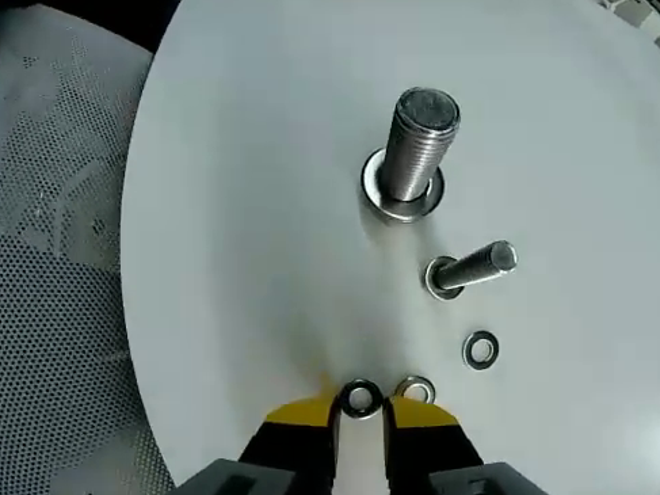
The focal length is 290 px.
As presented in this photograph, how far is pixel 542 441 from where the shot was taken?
0.10 metres

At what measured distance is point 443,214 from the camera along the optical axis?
13.3 cm

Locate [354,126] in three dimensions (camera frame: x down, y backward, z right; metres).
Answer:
(-0.067, -0.148, 0.013)

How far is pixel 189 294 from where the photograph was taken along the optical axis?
13.7 centimetres

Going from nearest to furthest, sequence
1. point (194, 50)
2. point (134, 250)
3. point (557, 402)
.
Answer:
point (557, 402) < point (134, 250) < point (194, 50)

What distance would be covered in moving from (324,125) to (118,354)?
7.80 inches

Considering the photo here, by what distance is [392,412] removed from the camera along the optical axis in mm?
88

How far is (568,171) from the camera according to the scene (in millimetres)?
133

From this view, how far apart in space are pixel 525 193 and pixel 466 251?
5.4 centimetres

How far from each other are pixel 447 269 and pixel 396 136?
57 millimetres

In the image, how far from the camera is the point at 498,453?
0.343ft

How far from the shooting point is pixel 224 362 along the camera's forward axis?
0.13 m

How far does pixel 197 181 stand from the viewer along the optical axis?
0.15 metres

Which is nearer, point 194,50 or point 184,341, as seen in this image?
point 184,341

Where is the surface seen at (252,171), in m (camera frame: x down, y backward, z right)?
(-0.041, -0.147, -0.042)

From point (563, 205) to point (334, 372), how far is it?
0.16 meters

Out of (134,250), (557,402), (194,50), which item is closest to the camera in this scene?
(557,402)

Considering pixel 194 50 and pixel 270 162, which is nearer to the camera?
pixel 270 162

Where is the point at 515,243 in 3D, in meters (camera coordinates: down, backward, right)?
(-0.004, -0.127, 0.096)

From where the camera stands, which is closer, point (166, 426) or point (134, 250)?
point (166, 426)

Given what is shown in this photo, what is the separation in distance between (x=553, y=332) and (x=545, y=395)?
0.04 metres

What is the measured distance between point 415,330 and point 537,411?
91 mm

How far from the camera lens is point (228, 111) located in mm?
159
